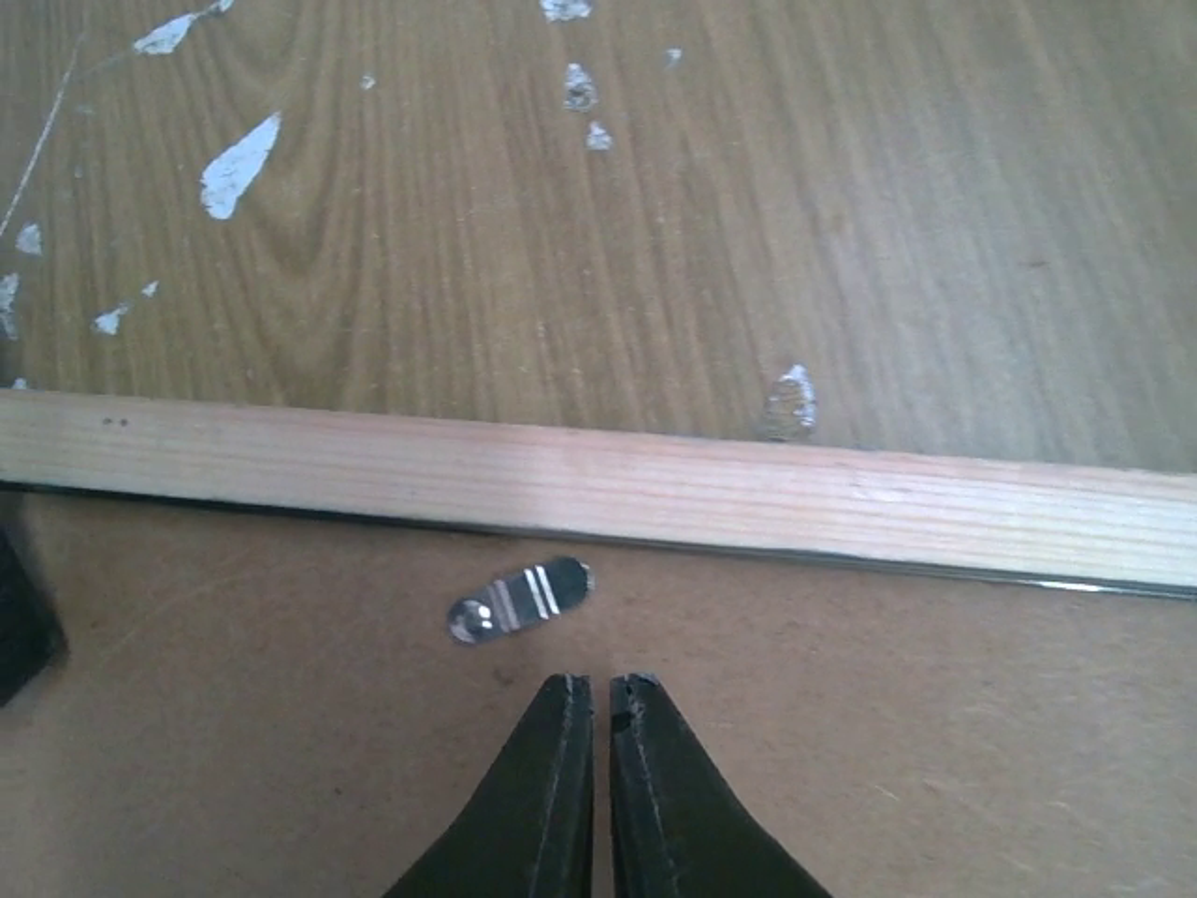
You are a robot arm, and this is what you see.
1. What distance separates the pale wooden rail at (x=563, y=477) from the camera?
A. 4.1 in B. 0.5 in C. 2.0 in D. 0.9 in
A. 4.1 in
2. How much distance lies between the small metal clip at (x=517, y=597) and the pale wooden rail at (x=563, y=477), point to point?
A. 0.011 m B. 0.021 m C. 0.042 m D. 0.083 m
B. 0.021 m
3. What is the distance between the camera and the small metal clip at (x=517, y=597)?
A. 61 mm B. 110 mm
B. 110 mm
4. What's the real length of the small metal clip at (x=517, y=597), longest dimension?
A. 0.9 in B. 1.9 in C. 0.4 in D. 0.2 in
A. 0.9 in
